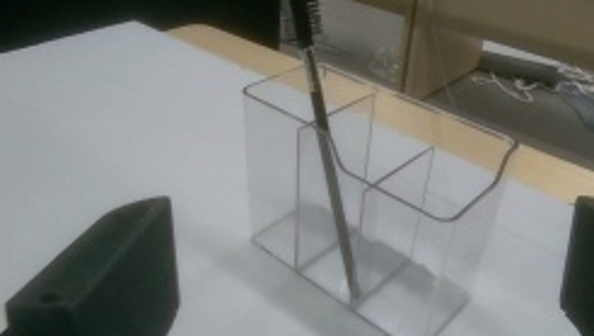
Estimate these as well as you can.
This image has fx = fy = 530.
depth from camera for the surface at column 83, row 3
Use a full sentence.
From the look of it, the surface at column 83, row 3 is 110.8 cm from the camera.
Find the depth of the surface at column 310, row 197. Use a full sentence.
The estimated depth of the surface at column 310, row 197 from the camera is 26.5 cm.
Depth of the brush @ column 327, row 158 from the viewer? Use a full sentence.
Along the camera's viewing axis, the brush @ column 327, row 158 is 24.5 cm out.
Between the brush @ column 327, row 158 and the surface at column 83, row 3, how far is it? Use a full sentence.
As the crow flies, the surface at column 83, row 3 to the brush @ column 327, row 158 is 102.8 cm.
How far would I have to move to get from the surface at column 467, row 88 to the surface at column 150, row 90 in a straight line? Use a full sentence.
From the surface at column 467, row 88 to the surface at column 150, row 90 it is 183.3 cm.
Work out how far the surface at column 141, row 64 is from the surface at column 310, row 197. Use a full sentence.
A straight line from the surface at column 141, row 64 to the surface at column 310, row 197 would be 35.3 cm long.
